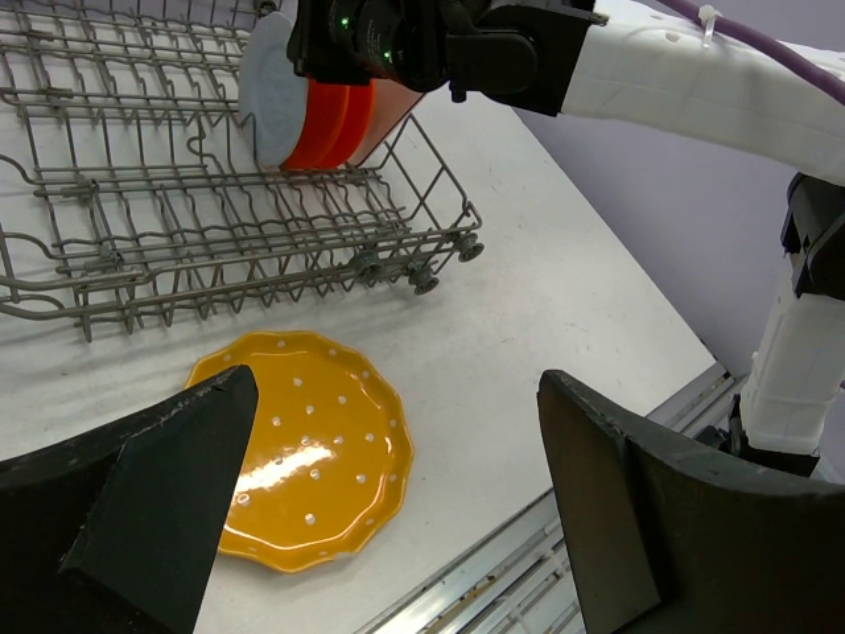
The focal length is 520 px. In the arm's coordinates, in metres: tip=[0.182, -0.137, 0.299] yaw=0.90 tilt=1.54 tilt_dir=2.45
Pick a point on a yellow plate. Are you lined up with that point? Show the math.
Yellow plate: pixel (330, 452)
Where the gripper would land if lowered vertically: (227, 571)
Gap right in the image ≈ 0.061 m
Gap up in the image ≈ 0.095 m
Image right, in the arm's axes = (cos(yaw), sin(yaw)) = (cos(0.90), sin(0.90)) = (0.622, 0.783)
Image up, in the arm's axes = (-sin(yaw), cos(yaw)) = (-0.783, 0.622)
Move = gap right · image right + gap up · image up = 0.061 · (0.622, 0.783) + 0.095 · (-0.783, 0.622) = (-0.036, 0.107) m
Goal = tip + move = (0.182, -0.137) + (-0.036, 0.107) = (0.146, -0.030) m
Length of the move = √((-0.036)² + 0.107²) = 0.113 m
Lined up (within 0.02 m)? 0.113 ≥ 0.02, so no
